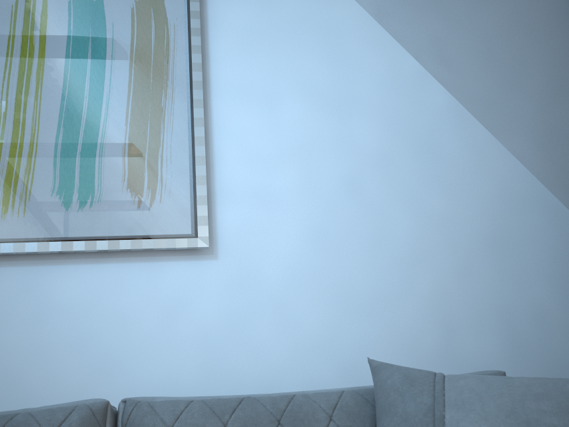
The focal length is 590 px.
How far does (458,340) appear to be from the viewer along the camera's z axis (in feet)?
6.78

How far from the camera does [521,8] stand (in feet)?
6.09

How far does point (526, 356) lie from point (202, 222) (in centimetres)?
124

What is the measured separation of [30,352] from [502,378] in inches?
54.3

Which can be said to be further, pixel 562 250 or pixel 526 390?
pixel 562 250

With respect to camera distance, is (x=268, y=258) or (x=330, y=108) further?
(x=330, y=108)

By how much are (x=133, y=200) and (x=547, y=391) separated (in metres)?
1.37

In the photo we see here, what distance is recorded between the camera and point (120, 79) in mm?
2092

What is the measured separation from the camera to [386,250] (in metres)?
2.12

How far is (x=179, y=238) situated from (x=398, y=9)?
119cm

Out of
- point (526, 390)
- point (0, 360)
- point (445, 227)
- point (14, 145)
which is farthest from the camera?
point (445, 227)

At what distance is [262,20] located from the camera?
2300 millimetres

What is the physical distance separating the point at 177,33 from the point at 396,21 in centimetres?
84

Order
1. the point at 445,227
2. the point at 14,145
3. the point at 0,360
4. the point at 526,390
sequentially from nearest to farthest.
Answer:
1. the point at 526,390
2. the point at 0,360
3. the point at 14,145
4. the point at 445,227

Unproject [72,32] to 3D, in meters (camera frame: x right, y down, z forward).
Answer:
(-0.75, -0.64, 2.11)

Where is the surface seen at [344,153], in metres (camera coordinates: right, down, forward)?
(0.22, -0.22, 2.20)

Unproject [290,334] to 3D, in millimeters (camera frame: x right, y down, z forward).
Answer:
(19, 407, 1972)

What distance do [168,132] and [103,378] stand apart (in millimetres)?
848

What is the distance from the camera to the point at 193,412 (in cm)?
128

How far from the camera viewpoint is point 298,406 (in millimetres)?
1314

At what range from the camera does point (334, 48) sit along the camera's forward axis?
2321mm

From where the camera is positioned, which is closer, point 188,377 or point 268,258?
point 188,377

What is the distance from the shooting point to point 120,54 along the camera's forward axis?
2.12m
